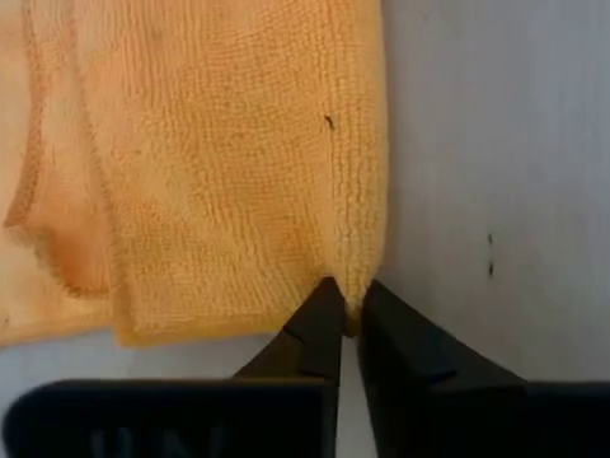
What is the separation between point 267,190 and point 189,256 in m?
0.030

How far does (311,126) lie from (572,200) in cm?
6.4

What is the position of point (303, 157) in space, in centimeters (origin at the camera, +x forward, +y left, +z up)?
(10.7, 0.1, 1.9)

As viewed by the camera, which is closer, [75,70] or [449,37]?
[449,37]

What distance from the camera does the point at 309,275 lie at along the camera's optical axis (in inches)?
4.23

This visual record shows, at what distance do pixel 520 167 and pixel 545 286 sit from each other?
0.094 ft

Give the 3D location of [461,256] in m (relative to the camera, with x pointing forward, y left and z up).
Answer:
(0.101, -0.039, -0.007)

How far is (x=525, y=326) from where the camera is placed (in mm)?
96

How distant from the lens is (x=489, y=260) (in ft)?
0.324

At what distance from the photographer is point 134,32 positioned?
117 mm

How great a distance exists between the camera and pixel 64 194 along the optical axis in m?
0.130

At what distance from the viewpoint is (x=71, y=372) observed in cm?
13.8

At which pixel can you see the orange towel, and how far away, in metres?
(202, 166), 0.114 metres

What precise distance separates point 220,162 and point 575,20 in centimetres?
9.3

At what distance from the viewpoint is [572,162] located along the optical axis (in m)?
0.094

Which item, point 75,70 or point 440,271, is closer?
point 440,271

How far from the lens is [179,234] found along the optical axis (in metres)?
0.117
